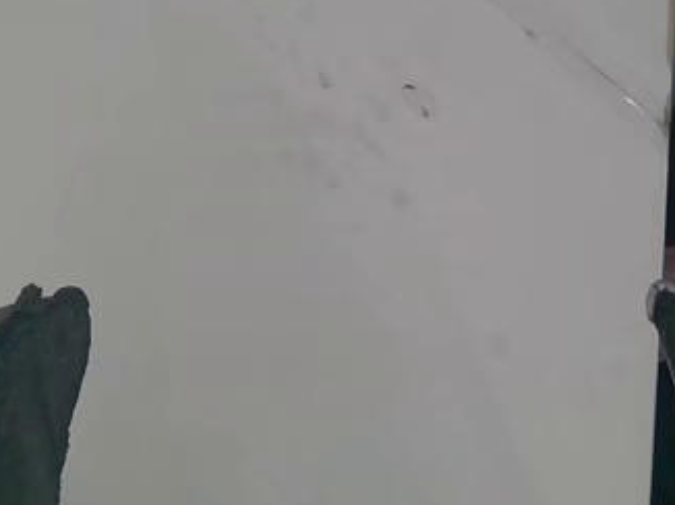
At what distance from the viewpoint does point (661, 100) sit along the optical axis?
0.416m

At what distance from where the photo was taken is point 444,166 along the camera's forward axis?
28.7 cm

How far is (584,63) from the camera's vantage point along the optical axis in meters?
0.387

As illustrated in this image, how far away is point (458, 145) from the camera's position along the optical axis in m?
0.298

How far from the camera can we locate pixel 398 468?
209 millimetres

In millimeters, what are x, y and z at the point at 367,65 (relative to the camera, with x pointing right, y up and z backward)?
(11, 67, -290)

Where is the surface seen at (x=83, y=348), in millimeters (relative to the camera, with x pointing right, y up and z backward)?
(-32, -12, -103)

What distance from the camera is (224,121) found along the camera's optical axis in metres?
0.237

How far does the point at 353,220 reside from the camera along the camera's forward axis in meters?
0.248

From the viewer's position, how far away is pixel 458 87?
1.034 feet

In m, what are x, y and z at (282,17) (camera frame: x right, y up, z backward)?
(-0.018, 0.080, -0.275)

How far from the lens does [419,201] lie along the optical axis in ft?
0.886
